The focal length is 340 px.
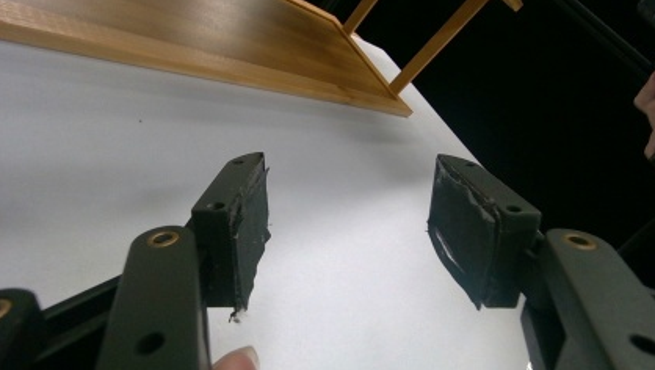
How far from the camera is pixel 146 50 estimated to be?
0.699 feet

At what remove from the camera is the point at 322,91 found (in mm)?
339

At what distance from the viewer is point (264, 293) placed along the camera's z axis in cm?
16.7

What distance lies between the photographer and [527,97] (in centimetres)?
111.9

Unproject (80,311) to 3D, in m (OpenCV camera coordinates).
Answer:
(-0.047, 0.024, 0.064)

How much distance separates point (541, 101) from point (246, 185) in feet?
4.165

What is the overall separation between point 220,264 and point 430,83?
4.458ft

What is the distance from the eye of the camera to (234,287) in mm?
81

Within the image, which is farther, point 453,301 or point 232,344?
point 453,301

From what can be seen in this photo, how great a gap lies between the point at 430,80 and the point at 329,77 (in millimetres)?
1030

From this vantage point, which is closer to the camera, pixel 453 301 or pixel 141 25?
pixel 141 25

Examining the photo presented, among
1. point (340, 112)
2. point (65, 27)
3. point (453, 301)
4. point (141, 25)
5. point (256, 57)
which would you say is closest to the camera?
point (65, 27)

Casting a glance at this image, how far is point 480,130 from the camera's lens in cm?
121.3

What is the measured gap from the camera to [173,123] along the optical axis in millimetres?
200

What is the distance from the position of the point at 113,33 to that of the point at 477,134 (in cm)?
122.0

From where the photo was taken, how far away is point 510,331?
295 mm

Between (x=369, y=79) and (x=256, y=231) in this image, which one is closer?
(x=256, y=231)

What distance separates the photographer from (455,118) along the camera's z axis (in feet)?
4.140

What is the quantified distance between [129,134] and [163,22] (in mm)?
122

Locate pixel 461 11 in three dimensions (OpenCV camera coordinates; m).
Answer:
(0.175, -0.227, 0.441)

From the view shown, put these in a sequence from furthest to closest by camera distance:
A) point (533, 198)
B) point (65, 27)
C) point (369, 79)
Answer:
point (533, 198) → point (369, 79) → point (65, 27)

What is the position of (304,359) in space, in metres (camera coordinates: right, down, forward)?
(-0.011, 0.082, 0.159)

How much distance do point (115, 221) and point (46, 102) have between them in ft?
0.227
